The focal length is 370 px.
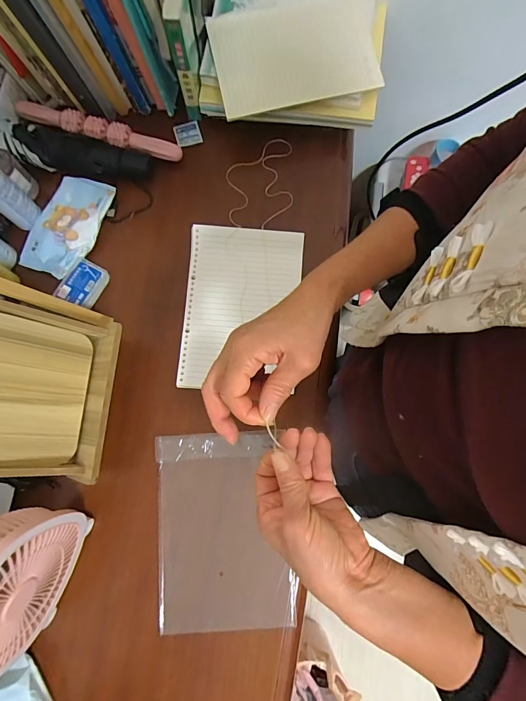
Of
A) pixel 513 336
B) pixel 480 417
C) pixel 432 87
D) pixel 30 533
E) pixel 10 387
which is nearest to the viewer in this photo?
pixel 513 336

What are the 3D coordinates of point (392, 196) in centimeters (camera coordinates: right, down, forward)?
(11.4, -13.6, 32.7)

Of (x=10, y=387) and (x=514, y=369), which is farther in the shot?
(x=10, y=387)

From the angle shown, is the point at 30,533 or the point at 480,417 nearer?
the point at 480,417

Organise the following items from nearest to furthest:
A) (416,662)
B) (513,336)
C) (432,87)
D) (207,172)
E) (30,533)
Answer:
(513,336) < (416,662) < (30,533) < (207,172) < (432,87)

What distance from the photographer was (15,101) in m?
0.62

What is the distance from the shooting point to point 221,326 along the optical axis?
56.4 cm

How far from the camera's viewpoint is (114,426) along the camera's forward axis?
52.8 cm

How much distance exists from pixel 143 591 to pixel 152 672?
0.09 metres

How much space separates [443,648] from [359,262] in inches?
11.32

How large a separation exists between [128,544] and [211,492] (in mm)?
138

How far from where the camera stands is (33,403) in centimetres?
44.3

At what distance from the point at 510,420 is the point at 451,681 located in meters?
0.20

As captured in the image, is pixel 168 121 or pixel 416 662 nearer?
pixel 416 662

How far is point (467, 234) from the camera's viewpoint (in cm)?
23.6

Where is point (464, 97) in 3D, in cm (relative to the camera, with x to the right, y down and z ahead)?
(38.8, -48.6, 71.9)

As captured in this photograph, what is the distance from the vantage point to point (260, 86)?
0.64m

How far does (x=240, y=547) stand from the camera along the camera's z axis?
1.683 ft

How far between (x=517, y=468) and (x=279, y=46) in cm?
71.1

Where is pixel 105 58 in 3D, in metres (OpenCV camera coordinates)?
(-0.233, -0.433, 0.560)

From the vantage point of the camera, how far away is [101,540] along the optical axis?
50.9cm

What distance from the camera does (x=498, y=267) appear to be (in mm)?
194

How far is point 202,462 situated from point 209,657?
24.6cm
